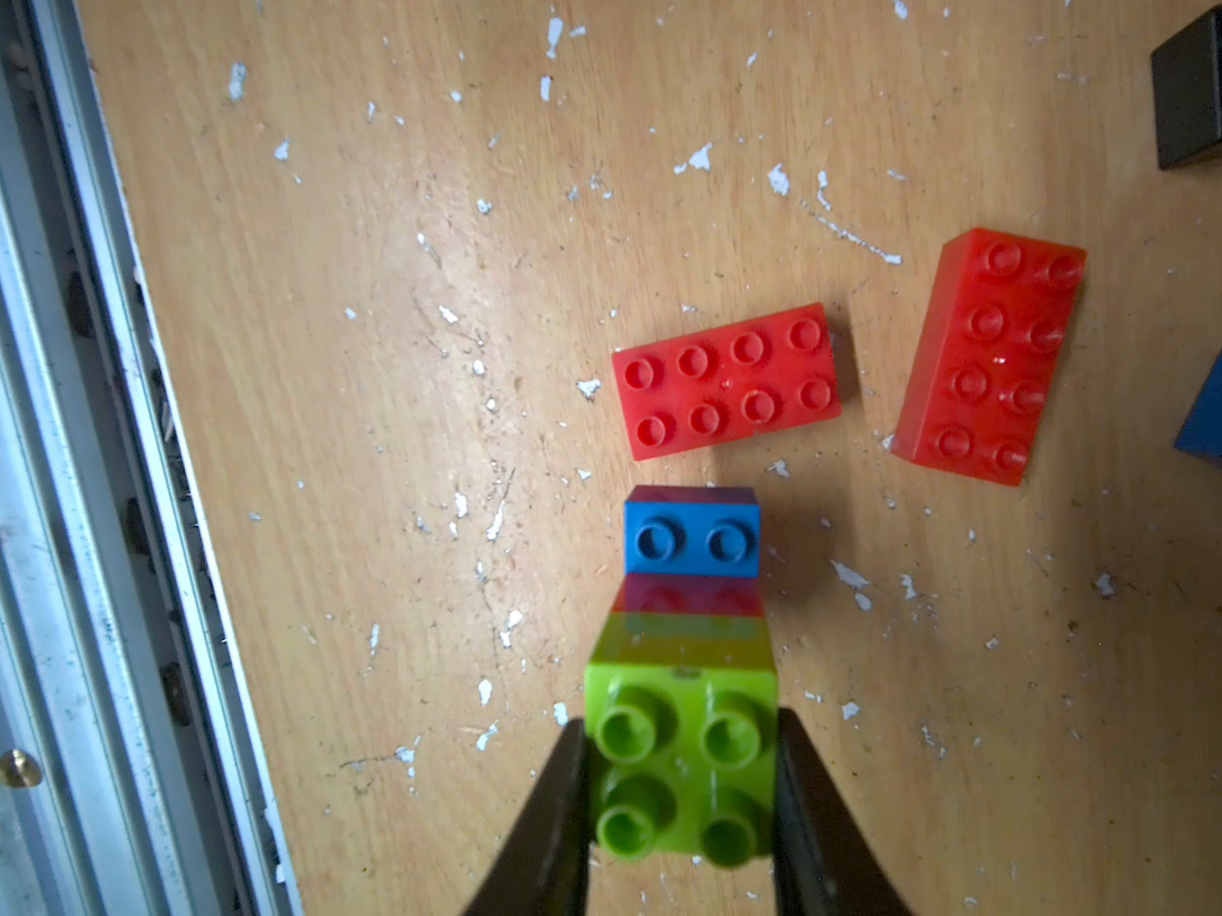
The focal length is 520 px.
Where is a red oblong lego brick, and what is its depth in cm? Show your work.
Location: (733, 382)
Endpoints: (622, 409), (832, 358)
Apparent size = sqrt((832 - 622)**2 + (409 - 358)**2) = 216 px
Physical size ~ 6.2 cm
Depth = focal length * physical size / apparent size = 520 * 6.2 / 216 = 14.9 cm
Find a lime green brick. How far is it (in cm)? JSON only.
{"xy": [681, 675], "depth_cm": 8.0}
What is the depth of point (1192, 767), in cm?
17.3
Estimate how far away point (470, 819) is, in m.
0.201
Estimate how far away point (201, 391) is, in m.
0.190
